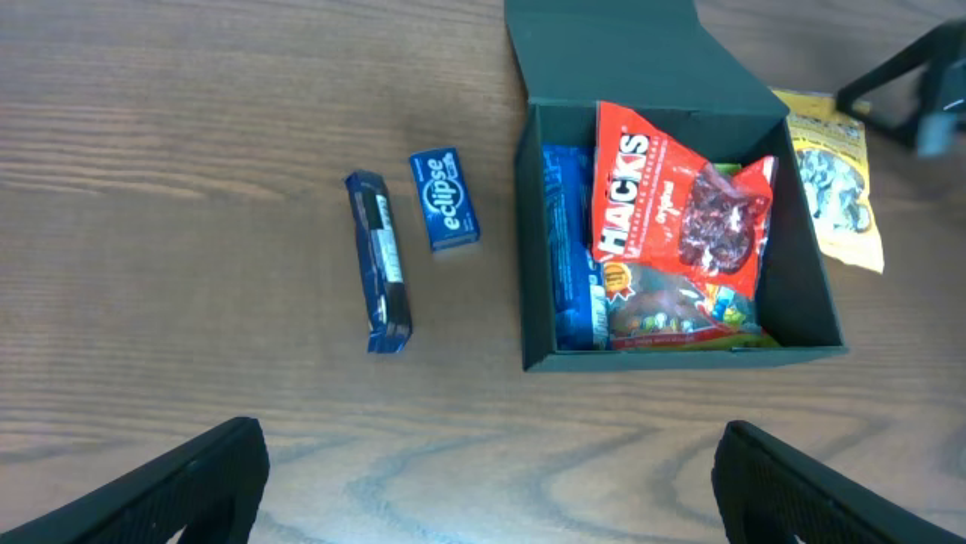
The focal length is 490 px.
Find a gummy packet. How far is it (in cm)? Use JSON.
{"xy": [679, 218], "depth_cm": 34.7}
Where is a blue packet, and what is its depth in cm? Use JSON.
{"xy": [447, 213], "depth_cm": 37.5}
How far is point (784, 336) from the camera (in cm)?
36.9
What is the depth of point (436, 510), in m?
0.330
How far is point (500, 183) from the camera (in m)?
0.414
